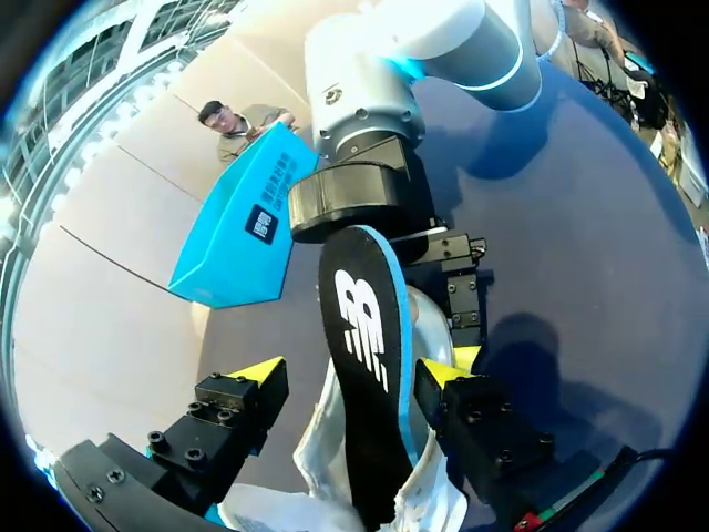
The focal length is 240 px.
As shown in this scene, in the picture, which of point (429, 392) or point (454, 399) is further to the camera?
point (429, 392)

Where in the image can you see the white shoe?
(327, 466)

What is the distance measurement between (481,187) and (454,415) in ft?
0.84

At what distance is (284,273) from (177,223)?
1603mm

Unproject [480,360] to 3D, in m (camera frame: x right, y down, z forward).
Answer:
(0.109, 0.076, 0.168)

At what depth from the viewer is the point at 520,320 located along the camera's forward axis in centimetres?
16.0

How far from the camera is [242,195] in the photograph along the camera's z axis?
33.2cm

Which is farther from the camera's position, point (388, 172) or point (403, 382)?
point (388, 172)

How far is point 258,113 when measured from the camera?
1.29 meters

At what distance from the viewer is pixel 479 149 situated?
25.6cm

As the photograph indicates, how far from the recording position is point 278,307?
0.36 m

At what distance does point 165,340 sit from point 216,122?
1450 millimetres

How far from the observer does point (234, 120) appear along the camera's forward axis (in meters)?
1.19

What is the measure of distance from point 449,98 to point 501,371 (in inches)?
18.52

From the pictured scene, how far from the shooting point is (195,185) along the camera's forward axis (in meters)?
1.53

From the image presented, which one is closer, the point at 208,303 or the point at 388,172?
the point at 388,172

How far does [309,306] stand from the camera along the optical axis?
1.045 ft

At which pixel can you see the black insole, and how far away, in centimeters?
(367,365), 10.5 centimeters

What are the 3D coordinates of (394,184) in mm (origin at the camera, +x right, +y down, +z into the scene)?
(21, -43, 110)
